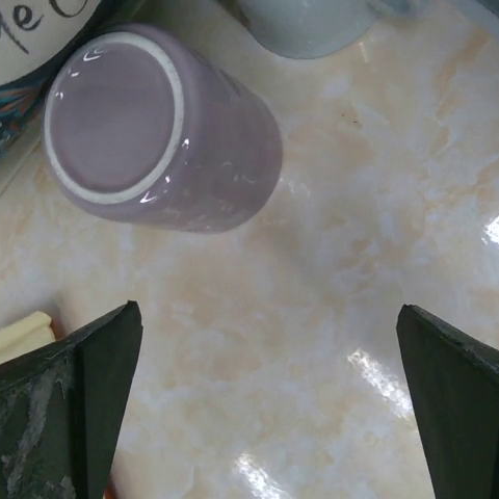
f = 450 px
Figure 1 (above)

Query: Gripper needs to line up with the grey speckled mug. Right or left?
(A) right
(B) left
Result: B
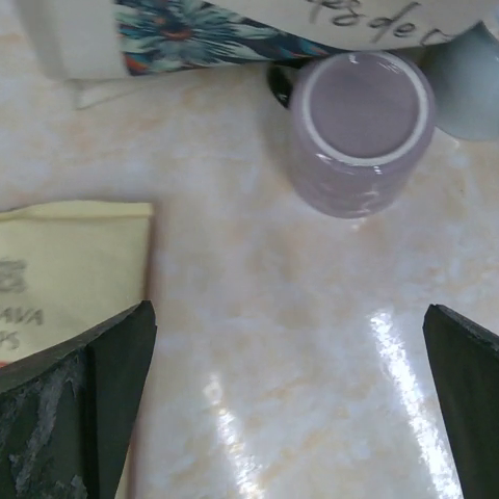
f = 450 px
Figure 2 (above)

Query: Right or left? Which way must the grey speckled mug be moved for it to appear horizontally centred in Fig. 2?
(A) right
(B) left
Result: B
